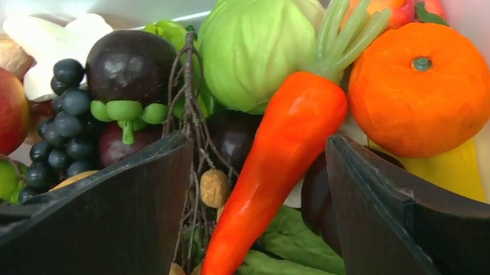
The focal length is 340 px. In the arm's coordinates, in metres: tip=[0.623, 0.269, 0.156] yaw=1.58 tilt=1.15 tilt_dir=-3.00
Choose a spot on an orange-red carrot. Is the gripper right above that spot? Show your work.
Orange-red carrot: at (278, 148)
Where the gripper would land: (281, 151)
Gap right in the image ≈ -0.001 m
Gap up in the image ≈ 0.001 m
Image right, in the arm's axes = (cos(yaw), sin(yaw)) = (cos(1.58), sin(1.58)) = (-0.009, 1.000)
Image up, in the arm's axes = (-sin(yaw), cos(yaw)) = (-1.000, -0.009)
Move = gap right × image right + gap up × image up = -0.001 × (-0.009, 1.000) + 0.001 × (-1.000, -0.009) = (-0.001, -0.001) m
Target = tip + move = (0.623, 0.269) + (-0.001, -0.001) = (0.622, 0.268) m
Length of the move = √((-0.001)² + (-0.001)²) = 0.001 m
Lined up (within 0.02 m)? 0.001 < 0.02, so yes
